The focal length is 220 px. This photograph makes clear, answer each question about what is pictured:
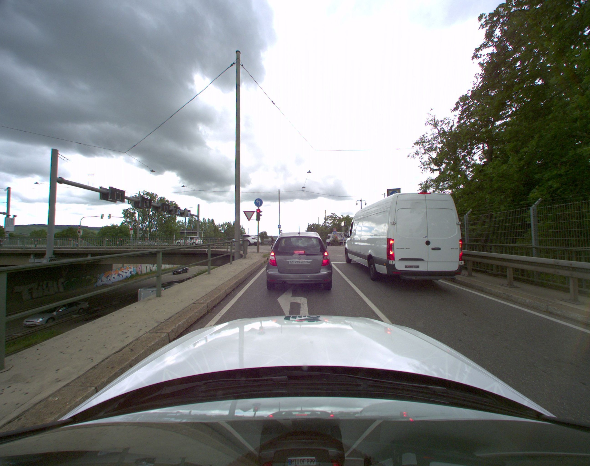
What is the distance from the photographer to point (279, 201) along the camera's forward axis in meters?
47.2

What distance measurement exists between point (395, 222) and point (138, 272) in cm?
5661

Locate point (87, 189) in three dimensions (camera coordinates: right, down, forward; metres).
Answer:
(-19.18, -3.78, 19.98)

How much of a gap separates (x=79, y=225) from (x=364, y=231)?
5935 centimetres

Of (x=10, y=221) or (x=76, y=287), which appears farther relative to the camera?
(x=10, y=221)

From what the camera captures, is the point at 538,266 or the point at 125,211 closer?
the point at 538,266

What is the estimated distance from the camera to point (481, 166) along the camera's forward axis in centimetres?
1085

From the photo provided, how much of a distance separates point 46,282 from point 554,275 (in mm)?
46894

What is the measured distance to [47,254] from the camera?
1684cm

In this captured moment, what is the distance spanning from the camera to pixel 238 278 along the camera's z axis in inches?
256

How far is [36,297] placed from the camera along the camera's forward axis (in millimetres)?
28342

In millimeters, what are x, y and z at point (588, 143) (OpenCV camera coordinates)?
(6562, -1966, 5009)

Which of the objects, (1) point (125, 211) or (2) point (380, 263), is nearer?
(2) point (380, 263)

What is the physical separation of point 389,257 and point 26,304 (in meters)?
42.0

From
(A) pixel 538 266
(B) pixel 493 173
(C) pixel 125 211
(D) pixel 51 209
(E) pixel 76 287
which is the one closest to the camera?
(A) pixel 538 266

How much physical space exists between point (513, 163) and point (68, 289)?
4963 cm

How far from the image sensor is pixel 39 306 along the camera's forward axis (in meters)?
25.8

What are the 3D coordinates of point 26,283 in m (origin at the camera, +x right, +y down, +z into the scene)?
(-33.55, 6.29, 27.14)

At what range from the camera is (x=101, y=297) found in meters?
29.8

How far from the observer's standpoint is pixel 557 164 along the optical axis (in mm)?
7841

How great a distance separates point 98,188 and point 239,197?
62.6ft

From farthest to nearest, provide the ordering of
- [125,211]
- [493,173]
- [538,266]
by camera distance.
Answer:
[125,211] → [493,173] → [538,266]

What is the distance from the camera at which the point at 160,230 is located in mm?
76793
